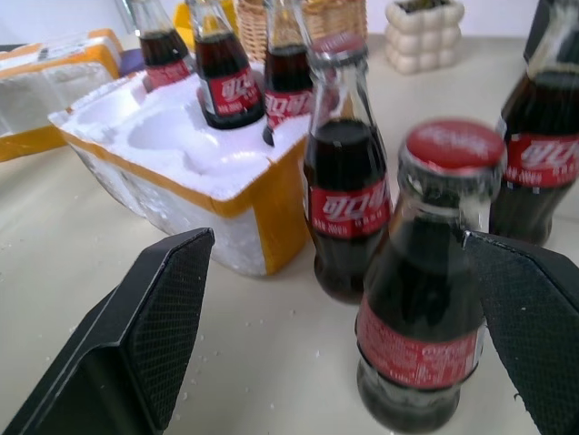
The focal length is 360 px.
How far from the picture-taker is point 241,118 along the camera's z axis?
0.335 metres

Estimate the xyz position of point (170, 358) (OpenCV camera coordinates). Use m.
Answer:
(-0.023, 0.028, 0.070)

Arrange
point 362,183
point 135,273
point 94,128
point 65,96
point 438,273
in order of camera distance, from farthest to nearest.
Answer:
point 65,96 > point 94,128 > point 362,183 > point 438,273 > point 135,273

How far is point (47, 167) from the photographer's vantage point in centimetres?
48.4

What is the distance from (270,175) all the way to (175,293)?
0.538 ft

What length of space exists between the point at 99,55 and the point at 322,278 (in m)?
0.467

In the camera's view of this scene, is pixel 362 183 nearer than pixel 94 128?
Yes

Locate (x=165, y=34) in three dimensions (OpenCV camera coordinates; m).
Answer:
(-0.126, -0.187, 0.358)

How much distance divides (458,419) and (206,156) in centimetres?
26.4

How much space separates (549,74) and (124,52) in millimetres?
654

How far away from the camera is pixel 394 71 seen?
1.765 feet

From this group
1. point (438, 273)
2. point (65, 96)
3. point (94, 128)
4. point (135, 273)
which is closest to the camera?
point (135, 273)

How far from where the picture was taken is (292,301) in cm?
27.4

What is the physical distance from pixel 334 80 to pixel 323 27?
0.402 metres

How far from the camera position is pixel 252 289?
0.935 ft

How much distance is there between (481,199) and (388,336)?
0.069 m

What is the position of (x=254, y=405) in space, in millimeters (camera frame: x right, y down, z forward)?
(-22, 119, 226)

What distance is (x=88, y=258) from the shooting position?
0.341 meters

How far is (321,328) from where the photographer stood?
0.256 meters

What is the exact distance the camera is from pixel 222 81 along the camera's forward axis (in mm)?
310

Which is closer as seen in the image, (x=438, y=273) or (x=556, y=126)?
(x=438, y=273)

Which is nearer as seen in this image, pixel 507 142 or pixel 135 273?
pixel 135 273

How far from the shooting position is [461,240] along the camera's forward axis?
0.111 metres
